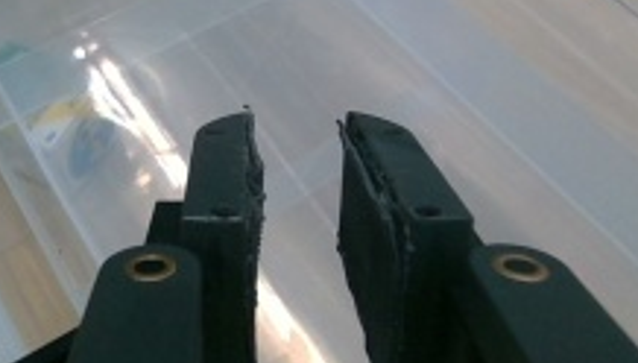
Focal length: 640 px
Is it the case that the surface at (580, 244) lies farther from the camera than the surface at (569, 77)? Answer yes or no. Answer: no
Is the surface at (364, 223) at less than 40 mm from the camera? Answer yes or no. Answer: no
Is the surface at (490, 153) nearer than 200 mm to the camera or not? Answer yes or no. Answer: no
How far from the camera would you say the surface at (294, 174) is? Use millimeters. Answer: ~339 mm
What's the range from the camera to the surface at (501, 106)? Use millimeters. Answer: ~380 mm
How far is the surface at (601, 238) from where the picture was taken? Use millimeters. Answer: ~343 mm
